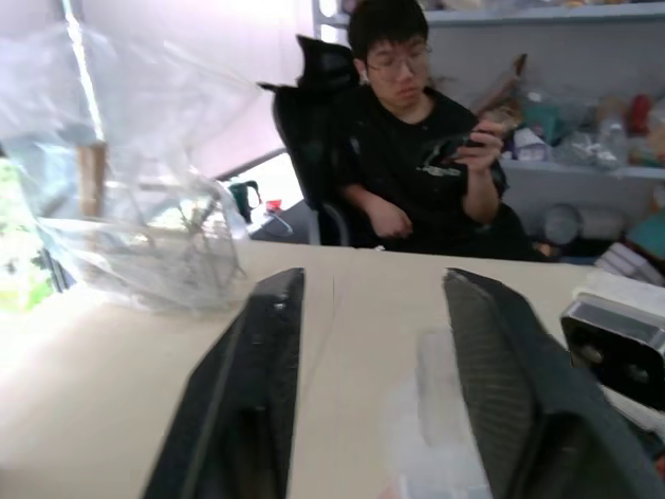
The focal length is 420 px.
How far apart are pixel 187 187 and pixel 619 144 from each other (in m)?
1.44

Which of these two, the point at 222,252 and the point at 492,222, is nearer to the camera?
the point at 222,252

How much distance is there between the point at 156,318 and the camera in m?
0.51

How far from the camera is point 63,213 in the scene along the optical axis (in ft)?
1.42

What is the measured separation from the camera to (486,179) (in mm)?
960

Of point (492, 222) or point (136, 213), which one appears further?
point (492, 222)

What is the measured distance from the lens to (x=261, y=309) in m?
0.08

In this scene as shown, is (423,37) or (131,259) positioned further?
(423,37)

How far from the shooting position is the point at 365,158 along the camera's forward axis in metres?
1.04

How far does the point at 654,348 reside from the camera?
0.15m

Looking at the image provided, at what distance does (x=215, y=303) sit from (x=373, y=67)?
26.28 inches

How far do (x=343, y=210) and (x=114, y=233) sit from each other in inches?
27.01

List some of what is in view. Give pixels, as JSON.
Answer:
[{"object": "person", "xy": [418, 154]}]

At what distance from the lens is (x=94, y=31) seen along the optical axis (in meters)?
0.38

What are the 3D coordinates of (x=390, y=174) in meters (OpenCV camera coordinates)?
(0.142, -0.183, 1.024)

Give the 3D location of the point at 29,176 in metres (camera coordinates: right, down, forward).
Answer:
(-0.305, -0.074, 0.415)

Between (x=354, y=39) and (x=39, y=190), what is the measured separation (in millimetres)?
712

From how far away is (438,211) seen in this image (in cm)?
104.1
